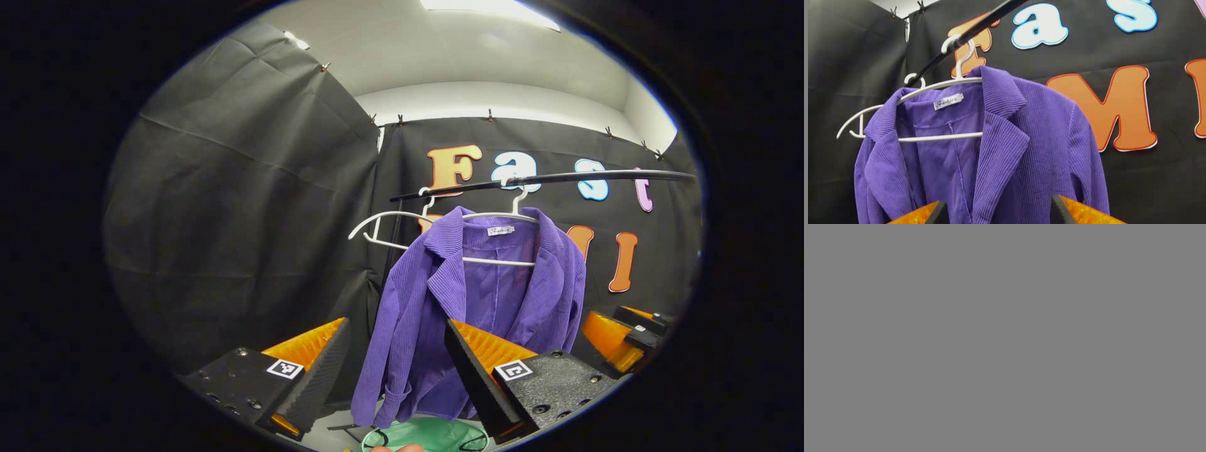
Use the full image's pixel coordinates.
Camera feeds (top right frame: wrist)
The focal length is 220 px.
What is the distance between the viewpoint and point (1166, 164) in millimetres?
582

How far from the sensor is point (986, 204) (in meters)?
0.28

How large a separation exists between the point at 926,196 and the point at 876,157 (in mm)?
140

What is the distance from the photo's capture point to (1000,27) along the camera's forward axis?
0.90 metres

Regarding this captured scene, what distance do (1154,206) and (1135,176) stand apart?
16.5 centimetres

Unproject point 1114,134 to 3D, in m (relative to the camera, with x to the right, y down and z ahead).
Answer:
(0.364, 0.088, 0.670)

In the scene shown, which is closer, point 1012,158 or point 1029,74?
point 1012,158

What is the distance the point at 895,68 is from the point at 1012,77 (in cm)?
87.5

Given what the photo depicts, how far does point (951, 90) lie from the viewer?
37.8cm

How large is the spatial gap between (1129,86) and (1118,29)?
25.5cm

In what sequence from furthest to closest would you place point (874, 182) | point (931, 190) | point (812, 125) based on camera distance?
point (812, 125), point (931, 190), point (874, 182)

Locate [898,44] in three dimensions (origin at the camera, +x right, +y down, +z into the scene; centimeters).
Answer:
(-58.2, -41.7, 102.3)

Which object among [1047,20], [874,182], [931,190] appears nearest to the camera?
[874,182]

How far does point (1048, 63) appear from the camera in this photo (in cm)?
79.3

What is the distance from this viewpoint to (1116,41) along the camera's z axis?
69.5cm

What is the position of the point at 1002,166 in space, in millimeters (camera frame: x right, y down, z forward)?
(-5, 84, 284)

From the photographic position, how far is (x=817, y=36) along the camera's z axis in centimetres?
59.2

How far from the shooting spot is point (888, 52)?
95.6 cm

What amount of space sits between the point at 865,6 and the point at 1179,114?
1.49 m

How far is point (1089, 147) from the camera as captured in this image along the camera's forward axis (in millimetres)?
321

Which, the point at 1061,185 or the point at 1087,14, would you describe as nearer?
the point at 1061,185

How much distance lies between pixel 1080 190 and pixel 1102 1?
825 mm

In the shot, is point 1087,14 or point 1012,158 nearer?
point 1012,158
